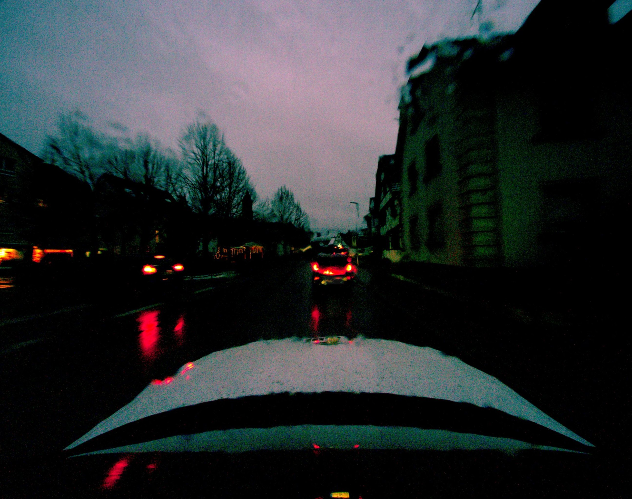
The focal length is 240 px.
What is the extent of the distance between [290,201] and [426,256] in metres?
31.2

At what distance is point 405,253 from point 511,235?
692 cm

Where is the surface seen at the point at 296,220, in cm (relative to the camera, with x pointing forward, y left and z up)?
(3694, 370, 424)

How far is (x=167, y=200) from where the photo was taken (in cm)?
1659

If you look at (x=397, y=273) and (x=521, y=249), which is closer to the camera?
(x=521, y=249)

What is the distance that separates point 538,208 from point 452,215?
202 centimetres

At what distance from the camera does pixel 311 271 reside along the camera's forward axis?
872cm

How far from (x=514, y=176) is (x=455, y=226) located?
1888 millimetres

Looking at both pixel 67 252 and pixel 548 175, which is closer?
pixel 548 175

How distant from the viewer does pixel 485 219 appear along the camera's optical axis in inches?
254

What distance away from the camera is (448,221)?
25.8 feet

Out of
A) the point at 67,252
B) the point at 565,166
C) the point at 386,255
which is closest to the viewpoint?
the point at 565,166

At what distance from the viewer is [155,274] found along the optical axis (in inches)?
301

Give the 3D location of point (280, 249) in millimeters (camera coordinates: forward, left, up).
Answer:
(67072, 11404, -333)

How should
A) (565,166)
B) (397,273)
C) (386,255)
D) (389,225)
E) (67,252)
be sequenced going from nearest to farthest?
(565,166), (397,273), (389,225), (386,255), (67,252)

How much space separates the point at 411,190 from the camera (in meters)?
11.7

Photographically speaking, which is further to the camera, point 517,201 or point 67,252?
point 67,252

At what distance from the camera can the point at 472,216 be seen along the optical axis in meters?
6.47

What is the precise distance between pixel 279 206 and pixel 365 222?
18.5 m

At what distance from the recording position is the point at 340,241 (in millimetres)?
53146

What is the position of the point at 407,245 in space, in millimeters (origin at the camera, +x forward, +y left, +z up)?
(12859, -4745, 115)

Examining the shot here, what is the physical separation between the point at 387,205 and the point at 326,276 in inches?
482

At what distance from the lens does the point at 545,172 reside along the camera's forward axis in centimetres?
633
